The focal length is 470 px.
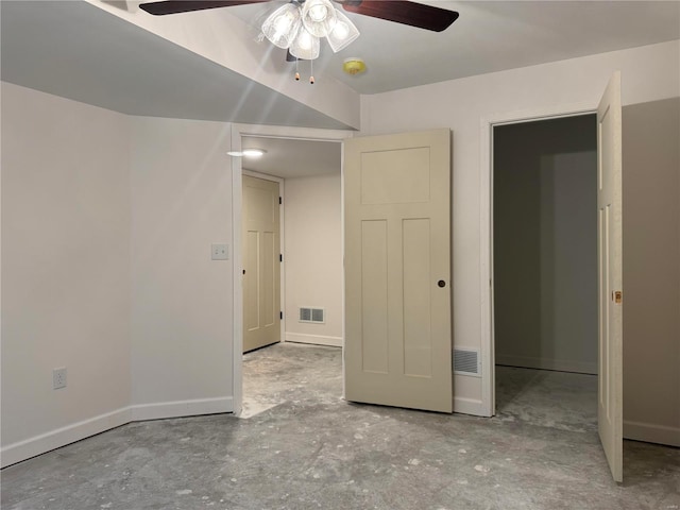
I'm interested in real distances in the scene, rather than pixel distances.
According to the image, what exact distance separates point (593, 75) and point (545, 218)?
1.76m

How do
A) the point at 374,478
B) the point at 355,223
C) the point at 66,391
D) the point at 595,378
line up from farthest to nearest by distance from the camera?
the point at 595,378, the point at 355,223, the point at 66,391, the point at 374,478

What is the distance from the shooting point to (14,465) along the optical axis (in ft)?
7.91

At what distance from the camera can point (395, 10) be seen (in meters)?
1.66

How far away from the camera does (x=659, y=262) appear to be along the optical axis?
8.52ft

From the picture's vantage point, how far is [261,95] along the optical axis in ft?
8.66

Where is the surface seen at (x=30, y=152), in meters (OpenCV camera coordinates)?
(-1.66, -0.55, 2.53)

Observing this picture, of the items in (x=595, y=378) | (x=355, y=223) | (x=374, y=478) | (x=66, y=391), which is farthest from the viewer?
(x=595, y=378)

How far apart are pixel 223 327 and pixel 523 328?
9.14 ft

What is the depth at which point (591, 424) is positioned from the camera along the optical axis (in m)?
2.92

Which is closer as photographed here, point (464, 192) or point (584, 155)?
point (464, 192)

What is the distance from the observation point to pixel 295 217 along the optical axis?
5.53 m

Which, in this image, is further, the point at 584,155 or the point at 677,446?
the point at 584,155

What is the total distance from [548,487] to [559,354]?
234cm

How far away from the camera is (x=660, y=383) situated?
261cm

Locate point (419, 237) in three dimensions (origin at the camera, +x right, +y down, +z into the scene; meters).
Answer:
(0.53, -0.12, 3.14)

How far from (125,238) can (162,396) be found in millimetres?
1060

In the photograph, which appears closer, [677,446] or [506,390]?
[677,446]

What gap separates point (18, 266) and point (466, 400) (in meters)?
2.76

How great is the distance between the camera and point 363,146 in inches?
128

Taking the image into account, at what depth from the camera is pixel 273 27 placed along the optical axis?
1849mm

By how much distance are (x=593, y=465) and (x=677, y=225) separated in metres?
1.35

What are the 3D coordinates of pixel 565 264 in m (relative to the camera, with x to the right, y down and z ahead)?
(2.03, 0.08, 4.25)
